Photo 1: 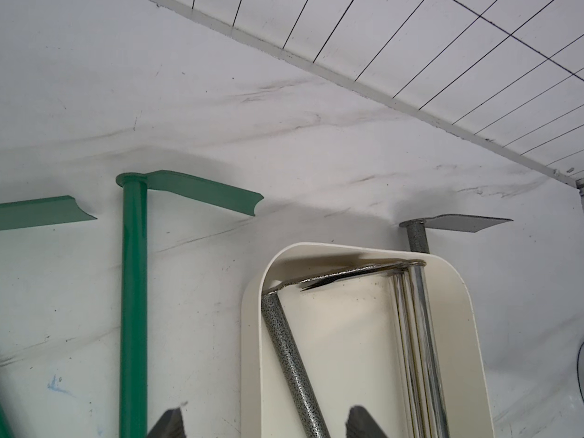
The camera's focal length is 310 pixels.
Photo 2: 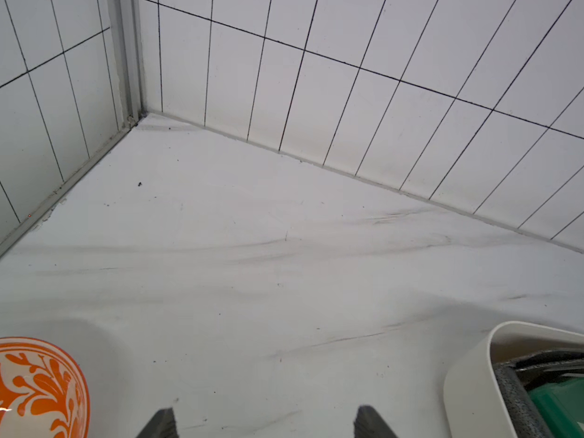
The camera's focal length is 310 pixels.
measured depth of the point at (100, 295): 267 millimeters
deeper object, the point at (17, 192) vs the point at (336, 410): the point at (17, 192)
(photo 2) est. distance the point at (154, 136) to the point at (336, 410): 397 millimeters
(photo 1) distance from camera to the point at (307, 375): 323 millimeters
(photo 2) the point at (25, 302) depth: 241 millimeters
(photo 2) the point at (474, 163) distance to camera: 514 millimeters
